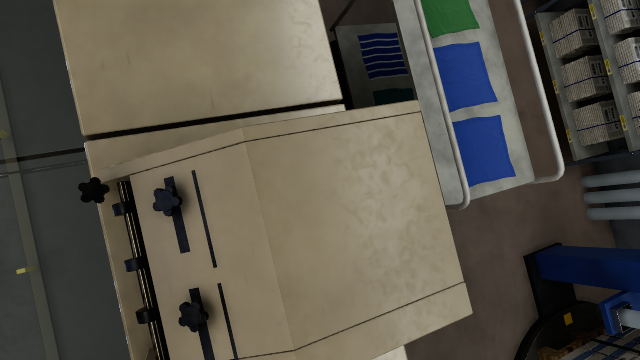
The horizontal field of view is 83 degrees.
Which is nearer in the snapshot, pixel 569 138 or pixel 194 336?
pixel 194 336

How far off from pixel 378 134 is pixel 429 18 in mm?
1272

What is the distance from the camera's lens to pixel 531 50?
1754mm

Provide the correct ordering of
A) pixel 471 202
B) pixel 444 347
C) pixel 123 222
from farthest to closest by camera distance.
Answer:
1. pixel 471 202
2. pixel 444 347
3. pixel 123 222

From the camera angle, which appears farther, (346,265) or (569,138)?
(569,138)

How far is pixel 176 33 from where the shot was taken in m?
0.984

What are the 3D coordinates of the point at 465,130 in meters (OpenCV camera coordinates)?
(0.705, -0.240, 1.754)

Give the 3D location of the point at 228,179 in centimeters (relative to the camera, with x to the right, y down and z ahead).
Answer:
(-17.1, -0.1, 67.8)

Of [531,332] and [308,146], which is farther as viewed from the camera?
[531,332]

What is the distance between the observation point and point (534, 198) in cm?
295.8

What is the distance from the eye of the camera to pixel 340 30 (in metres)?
2.280

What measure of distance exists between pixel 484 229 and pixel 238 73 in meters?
2.358

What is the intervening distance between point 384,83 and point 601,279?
76.06 inches

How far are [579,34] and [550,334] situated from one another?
231.9 centimetres

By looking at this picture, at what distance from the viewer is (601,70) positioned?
2.855 m

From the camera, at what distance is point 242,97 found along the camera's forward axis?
1.026 meters

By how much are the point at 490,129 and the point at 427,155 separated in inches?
46.86

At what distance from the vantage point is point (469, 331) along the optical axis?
8.470 feet

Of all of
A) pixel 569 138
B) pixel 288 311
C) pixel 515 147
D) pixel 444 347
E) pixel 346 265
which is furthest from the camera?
pixel 569 138

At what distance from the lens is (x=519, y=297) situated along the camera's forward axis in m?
2.778

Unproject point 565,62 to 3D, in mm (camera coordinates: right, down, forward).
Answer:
(2070, -991, 3053)

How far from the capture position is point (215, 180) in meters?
0.684

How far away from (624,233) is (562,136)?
0.998 metres
